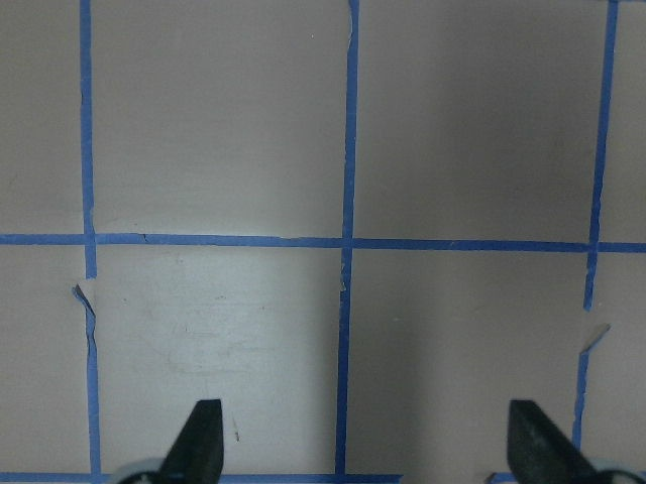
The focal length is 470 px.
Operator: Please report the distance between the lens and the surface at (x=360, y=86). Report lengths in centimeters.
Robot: Depth: 43.4 cm.
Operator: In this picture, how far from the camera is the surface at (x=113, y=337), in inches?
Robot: The surface at (x=113, y=337) sits about 17.7 in away.
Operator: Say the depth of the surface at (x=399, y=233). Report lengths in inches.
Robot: Maybe 17.7 in.
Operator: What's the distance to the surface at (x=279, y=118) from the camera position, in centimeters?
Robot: 43.4 cm, roughly.
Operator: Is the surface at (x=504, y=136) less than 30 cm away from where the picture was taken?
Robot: no
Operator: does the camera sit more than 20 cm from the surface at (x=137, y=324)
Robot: yes
